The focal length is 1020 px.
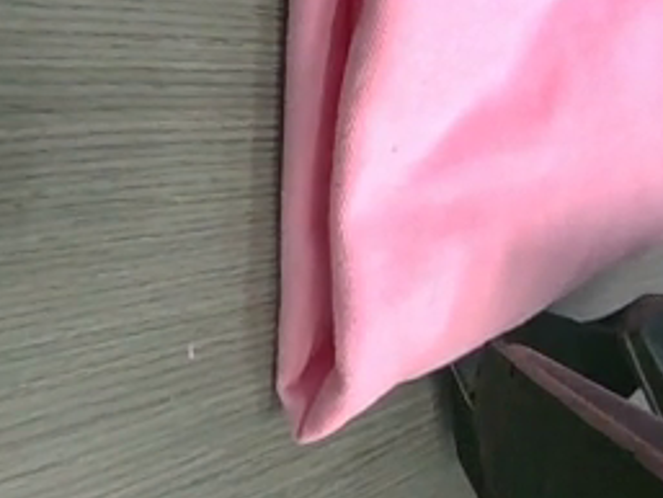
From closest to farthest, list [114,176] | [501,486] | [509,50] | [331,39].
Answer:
1. [501,486]
2. [114,176]
3. [331,39]
4. [509,50]

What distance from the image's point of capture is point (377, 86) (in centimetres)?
20.2

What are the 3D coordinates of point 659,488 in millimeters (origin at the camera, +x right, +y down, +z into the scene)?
(29, 21, 95)

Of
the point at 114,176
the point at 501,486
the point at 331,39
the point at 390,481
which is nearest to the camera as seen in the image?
the point at 501,486

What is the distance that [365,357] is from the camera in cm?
22.9

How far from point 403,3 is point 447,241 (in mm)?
63

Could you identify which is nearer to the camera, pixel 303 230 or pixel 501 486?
pixel 501 486

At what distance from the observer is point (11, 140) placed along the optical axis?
161 mm

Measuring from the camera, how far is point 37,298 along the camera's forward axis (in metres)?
0.177

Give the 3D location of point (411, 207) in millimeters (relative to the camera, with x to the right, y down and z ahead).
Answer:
(17, -9, 227)

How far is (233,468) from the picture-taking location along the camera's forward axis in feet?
0.801

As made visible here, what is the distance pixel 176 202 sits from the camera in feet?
0.648

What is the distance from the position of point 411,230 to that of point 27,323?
0.295 feet

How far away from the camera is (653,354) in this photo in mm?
229

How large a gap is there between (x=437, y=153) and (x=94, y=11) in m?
0.090

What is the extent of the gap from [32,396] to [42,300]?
0.019m

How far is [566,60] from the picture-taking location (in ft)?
0.835

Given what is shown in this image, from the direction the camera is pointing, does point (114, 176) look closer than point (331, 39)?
Yes

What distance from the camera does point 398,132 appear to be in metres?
0.215

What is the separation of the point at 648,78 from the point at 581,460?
19.4cm

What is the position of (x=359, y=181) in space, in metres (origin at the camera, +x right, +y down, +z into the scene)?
(0.005, -0.014, 0.212)

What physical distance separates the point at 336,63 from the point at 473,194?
52 mm
